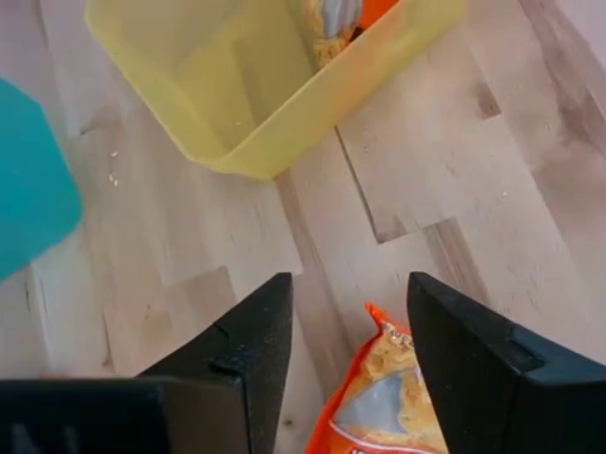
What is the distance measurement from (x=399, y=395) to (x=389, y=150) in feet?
0.420

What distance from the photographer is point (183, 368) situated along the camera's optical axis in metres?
0.061

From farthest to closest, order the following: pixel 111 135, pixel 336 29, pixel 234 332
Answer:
pixel 111 135 → pixel 336 29 → pixel 234 332

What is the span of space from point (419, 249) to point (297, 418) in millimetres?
112

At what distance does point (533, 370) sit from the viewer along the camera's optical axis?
6.0 cm

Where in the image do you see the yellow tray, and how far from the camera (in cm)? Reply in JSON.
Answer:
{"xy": [258, 77], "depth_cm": 25.7}

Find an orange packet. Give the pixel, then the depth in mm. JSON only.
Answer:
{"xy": [380, 397], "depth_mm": 175}

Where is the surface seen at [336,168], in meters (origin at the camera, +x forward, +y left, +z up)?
(0.236, -0.020, 0.034)

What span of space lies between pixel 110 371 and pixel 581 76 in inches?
12.42

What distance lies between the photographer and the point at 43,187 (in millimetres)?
249

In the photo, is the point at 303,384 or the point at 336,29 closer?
the point at 336,29

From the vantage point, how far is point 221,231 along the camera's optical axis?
248 millimetres

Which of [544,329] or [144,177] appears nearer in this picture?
[544,329]

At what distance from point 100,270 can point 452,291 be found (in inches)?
9.39

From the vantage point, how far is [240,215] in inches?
9.71

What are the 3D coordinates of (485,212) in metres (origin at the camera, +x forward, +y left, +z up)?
(0.211, -0.096, 0.008)

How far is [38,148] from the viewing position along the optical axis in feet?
0.872

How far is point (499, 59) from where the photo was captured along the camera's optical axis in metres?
0.221

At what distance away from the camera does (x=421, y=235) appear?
0.713 ft
